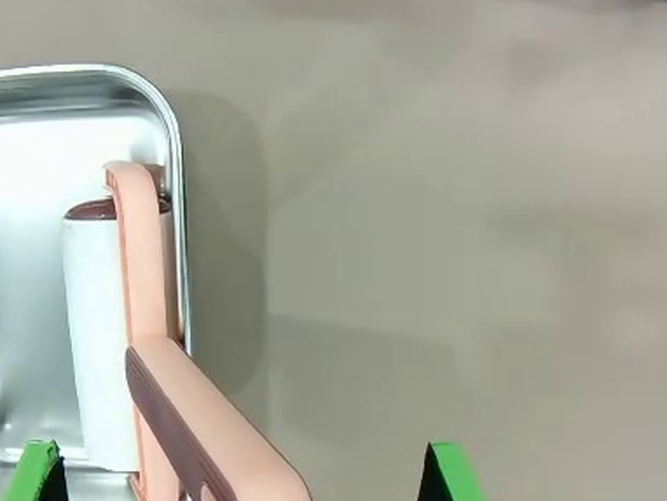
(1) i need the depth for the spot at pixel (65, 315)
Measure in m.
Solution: ~0.260 metres
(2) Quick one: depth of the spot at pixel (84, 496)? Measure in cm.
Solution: ~24.6 centimetres
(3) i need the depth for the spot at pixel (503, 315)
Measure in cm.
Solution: ~27.9 centimetres
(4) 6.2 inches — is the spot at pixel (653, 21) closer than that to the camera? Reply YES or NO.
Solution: NO
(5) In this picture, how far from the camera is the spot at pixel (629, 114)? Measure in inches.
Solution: ~10.6 inches
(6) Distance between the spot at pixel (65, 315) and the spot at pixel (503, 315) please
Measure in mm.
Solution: ~195 millimetres
